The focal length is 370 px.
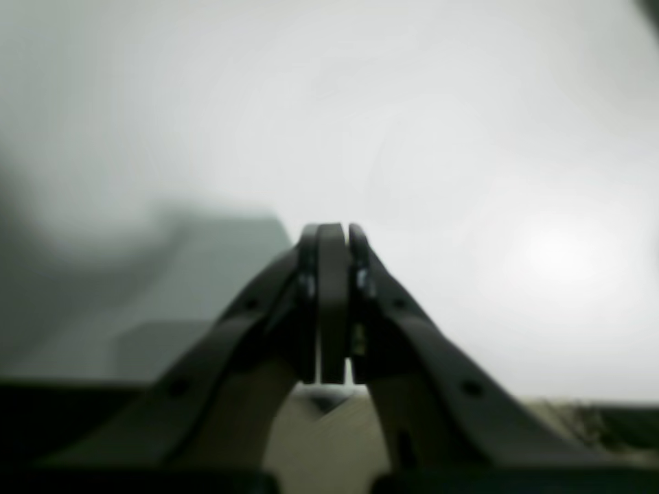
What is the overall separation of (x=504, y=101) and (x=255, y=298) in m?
0.116

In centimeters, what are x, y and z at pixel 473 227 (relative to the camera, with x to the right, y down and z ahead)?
(5.4, -0.7, 14.0)

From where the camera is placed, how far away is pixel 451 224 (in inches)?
5.54

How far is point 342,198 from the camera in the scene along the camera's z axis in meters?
0.143

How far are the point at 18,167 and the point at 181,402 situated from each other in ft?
0.488

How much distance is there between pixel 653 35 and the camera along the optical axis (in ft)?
0.436

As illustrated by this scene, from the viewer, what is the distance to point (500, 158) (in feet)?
0.454

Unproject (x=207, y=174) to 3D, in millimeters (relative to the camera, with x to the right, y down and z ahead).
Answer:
(-48, -28, 145)

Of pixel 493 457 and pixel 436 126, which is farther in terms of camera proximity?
pixel 436 126

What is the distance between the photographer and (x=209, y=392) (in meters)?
0.062

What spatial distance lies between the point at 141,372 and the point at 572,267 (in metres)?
0.174

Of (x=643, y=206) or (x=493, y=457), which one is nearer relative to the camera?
(x=493, y=457)

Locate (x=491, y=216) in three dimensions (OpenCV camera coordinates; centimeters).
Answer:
(6.0, -1.1, 14.0)

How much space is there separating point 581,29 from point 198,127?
0.145 m

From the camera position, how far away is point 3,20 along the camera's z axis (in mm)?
147

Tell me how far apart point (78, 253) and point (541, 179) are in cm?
18.3

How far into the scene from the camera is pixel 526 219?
139 mm

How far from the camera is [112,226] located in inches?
5.87

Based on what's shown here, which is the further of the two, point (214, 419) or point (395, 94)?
point (395, 94)

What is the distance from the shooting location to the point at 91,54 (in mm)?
145

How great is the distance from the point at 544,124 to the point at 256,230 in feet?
0.375
